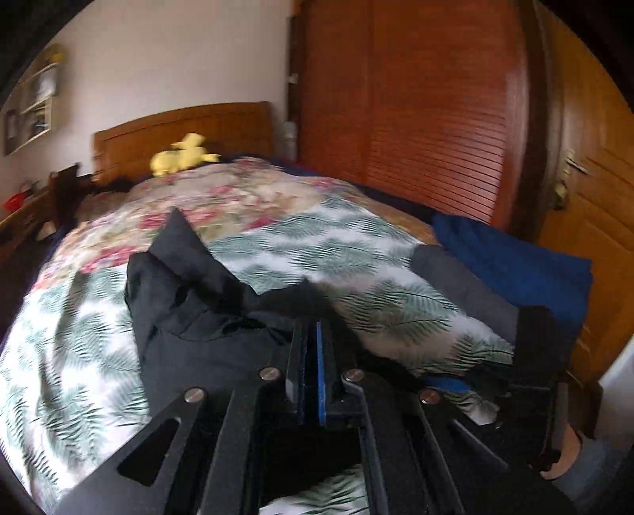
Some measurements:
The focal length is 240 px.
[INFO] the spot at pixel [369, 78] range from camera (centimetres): 86
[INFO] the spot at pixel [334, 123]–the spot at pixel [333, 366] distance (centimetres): 139
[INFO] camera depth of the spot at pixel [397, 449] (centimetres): 4
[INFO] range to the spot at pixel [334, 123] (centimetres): 120
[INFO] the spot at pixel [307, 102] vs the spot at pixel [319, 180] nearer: spot at pixel [319, 180]
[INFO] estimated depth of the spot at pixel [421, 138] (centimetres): 76
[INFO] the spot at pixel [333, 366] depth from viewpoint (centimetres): 8
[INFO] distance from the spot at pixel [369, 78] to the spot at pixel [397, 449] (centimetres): 123
